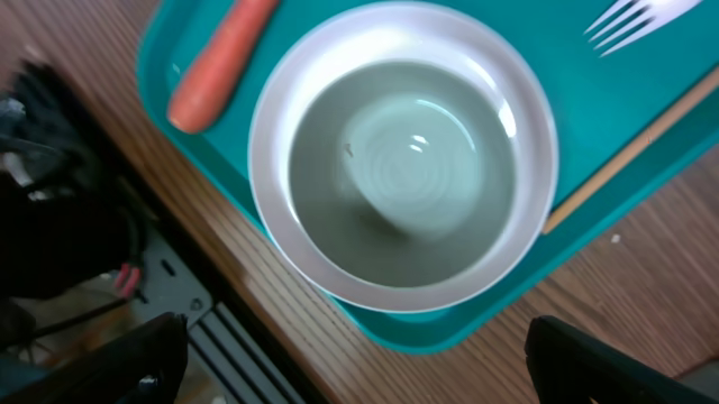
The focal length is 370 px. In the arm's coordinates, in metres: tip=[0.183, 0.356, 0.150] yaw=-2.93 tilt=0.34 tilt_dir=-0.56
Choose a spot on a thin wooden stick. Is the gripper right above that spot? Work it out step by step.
Thin wooden stick: pixel (629, 146)
Going straight down, the gripper lands at: (415, 210)
Offset right in the image ≈ 0.117 m
Offset up in the image ≈ 0.043 m
Image right, in the arm's axes = (cos(yaw), sin(yaw)) = (cos(-2.93), sin(-2.93)) = (-0.978, -0.210)
Image up, in the arm's axes = (-sin(yaw), cos(yaw)) = (0.210, -0.978)
Move = offset right · image right + offset up · image up = 0.117 · (-0.978, -0.210) + 0.043 · (0.210, -0.978) = (-0.105, -0.067) m
Target = tip + move = (0.183, 0.356) + (-0.105, -0.067) = (0.078, 0.289) m
Distance to move = √((-0.105)² + (-0.067)²) = 0.125 m
Lined up (within 0.02 m)? 0.125 ≥ 0.02, so no
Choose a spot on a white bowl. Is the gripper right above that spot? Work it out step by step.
White bowl: pixel (406, 168)
Going straight down, the gripper lands at: (415, 210)
Offset right in the image ≈ -0.006 m
Offset up in the image ≈ 0.027 m
Image right, in the arm's axes = (cos(yaw), sin(yaw)) = (cos(-2.93), sin(-2.93)) = (-0.978, -0.210)
Image up, in the arm's axes = (-sin(yaw), cos(yaw)) = (0.210, -0.978)
Move = offset right · image right + offset up · image up = -0.006 · (-0.978, -0.210) + 0.027 · (0.210, -0.978) = (0.012, -0.025) m
Target = tip + move = (0.183, 0.356) + (0.012, -0.025) = (0.195, 0.331) m
Distance to move = √(0.012² + (-0.025)²) = 0.028 m
Lined up (within 0.02 m)? 0.028 ≥ 0.02, so no
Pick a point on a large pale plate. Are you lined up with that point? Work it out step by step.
Large pale plate: pixel (275, 242)
Going straight down, the gripper lands at: (415, 210)
Offset right in the image ≈ -0.092 m
Offset up in the image ≈ -0.024 m
Image right, in the arm's axes = (cos(yaw), sin(yaw)) = (cos(-2.93), sin(-2.93)) = (-0.978, -0.210)
Image up, in the arm's axes = (-sin(yaw), cos(yaw)) = (0.210, -0.978)
Move = offset right · image right + offset up · image up = -0.092 · (-0.978, -0.210) + (-0.024) · (0.210, -0.978) = (0.085, 0.043) m
Target = tip + move = (0.183, 0.356) + (0.085, 0.043) = (0.268, 0.399) m
Distance to move = √(0.085² + 0.043²) = 0.095 m
Lined up (within 0.02 m)? 0.095 ≥ 0.02, so no
